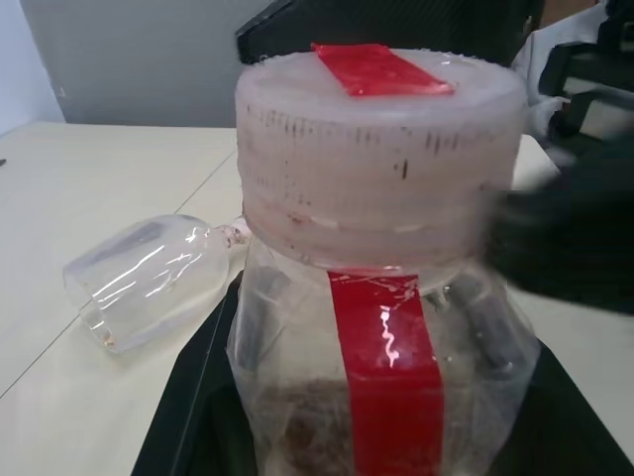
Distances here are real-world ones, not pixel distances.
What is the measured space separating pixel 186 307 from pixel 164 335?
2.5 cm

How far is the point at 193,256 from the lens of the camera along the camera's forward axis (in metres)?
0.247

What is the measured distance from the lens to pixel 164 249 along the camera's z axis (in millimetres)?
239

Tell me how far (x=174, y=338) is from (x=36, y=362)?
0.085m

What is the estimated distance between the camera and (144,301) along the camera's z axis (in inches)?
8.92

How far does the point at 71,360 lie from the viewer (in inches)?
9.48

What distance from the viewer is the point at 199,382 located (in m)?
0.061

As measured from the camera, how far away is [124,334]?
221 mm

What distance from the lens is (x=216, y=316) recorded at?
0.230ft

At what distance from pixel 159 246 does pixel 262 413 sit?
0.199m

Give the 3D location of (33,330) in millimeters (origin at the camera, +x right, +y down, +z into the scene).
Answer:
(-193, 62, 261)

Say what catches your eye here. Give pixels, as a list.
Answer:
- bottle (382, 298)
- wine glass (149, 284)

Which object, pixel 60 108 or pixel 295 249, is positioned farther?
pixel 60 108

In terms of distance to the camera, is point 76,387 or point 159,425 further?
point 76,387

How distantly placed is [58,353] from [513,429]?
272 millimetres

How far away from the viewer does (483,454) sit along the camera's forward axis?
63 mm

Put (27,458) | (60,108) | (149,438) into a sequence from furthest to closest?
(60,108) → (27,458) → (149,438)

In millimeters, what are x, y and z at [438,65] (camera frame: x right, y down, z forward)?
(20, -30, 66)
